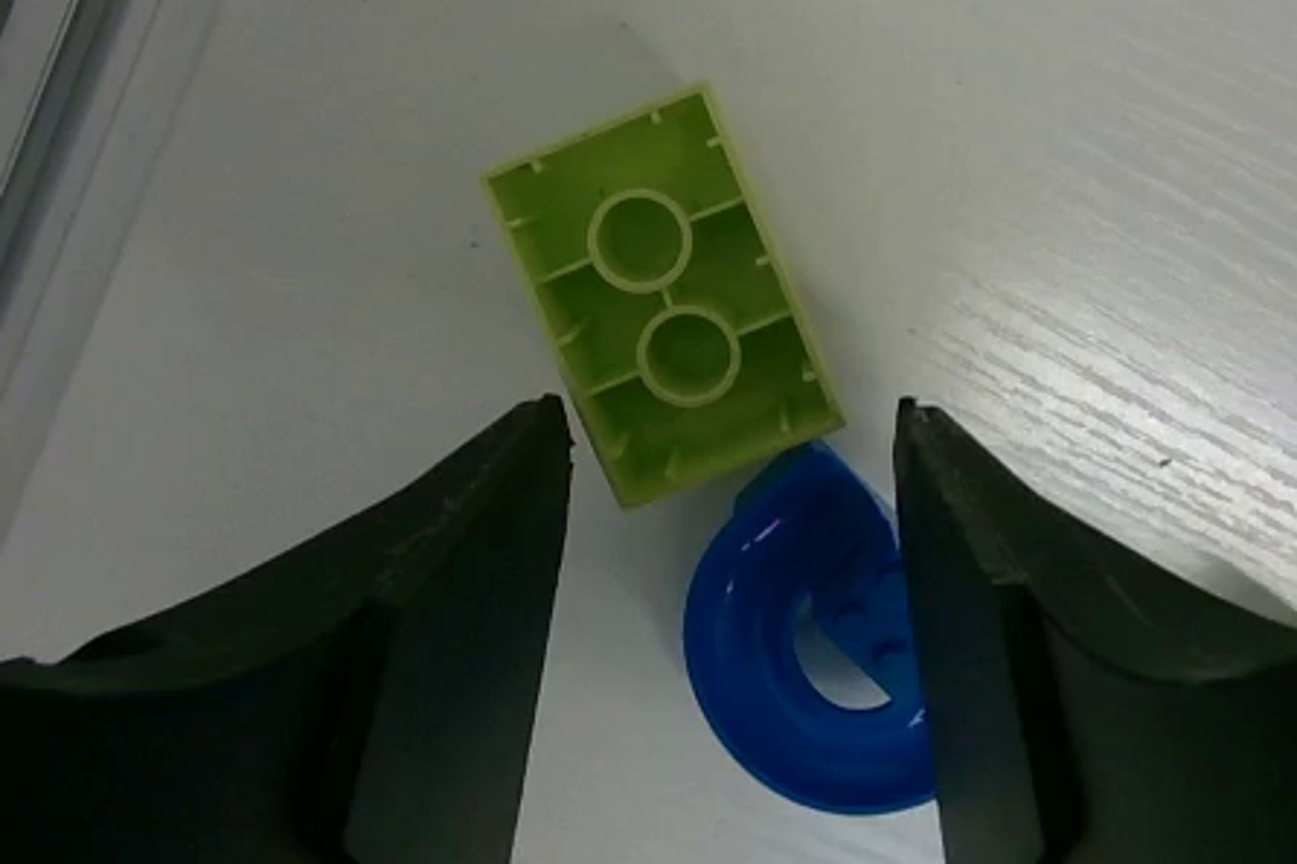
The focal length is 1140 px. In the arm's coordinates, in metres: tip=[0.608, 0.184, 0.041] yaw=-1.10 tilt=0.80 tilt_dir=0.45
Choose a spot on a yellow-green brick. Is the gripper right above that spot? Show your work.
Yellow-green brick: at (655, 298)
Going straight down, the gripper lands at: (727, 425)
Error right in the picture: about -0.009 m
Error up in the picture: about 0.017 m
Picture right, in the arm's axes = (cos(yaw), sin(yaw)) = (cos(-1.10), sin(-1.10)) = (0.454, -0.891)
Picture up, in the arm's axes = (-sin(yaw), cos(yaw)) = (0.891, 0.454)
Move = error right * picture right + error up * picture up = -0.009 * (0.454, -0.891) + 0.017 * (0.891, 0.454) = (0.011, 0.016) m
Goal = tip + move = (0.608, 0.184) + (0.011, 0.016) = (0.619, 0.200) m
Length of the move = sqrt(0.011^2 + 0.016^2) = 0.019 m
Lined up (within 0.02 m)? 0.019 < 0.02, so yes
